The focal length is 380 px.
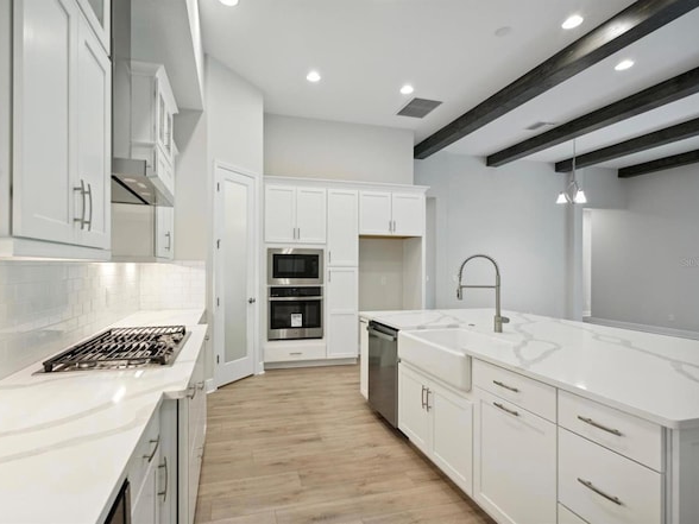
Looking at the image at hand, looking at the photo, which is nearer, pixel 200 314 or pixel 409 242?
pixel 200 314

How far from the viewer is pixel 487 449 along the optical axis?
1870 millimetres

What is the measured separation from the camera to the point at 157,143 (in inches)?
84.0

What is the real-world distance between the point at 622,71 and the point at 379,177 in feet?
9.92

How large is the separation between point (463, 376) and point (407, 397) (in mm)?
784

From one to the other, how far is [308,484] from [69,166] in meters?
2.08

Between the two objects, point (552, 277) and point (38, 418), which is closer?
point (38, 418)

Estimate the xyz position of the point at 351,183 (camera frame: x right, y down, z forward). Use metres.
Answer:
(0.02, -1.05, 5.06)

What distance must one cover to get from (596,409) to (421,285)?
423cm

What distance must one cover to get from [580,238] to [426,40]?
5.75 meters

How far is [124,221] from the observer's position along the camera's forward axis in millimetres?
2533

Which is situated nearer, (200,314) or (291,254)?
(200,314)

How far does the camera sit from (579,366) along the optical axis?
1630 millimetres

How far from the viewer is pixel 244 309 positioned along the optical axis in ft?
14.1

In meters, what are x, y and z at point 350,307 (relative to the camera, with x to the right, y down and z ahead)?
(0.01, 0.61, 5.07)

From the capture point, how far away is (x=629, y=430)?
122 centimetres

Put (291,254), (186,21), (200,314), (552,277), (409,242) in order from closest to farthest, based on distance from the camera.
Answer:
(186,21) < (200,314) < (291,254) < (409,242) < (552,277)

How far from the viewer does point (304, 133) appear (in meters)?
5.39

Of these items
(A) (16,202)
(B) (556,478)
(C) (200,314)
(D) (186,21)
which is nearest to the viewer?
(A) (16,202)

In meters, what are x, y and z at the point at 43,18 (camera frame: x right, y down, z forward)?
(-0.79, -0.63, 0.97)

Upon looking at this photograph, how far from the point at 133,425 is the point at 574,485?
1.52 metres

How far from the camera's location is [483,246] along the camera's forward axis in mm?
7041

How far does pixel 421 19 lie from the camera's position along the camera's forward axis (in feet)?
10.7
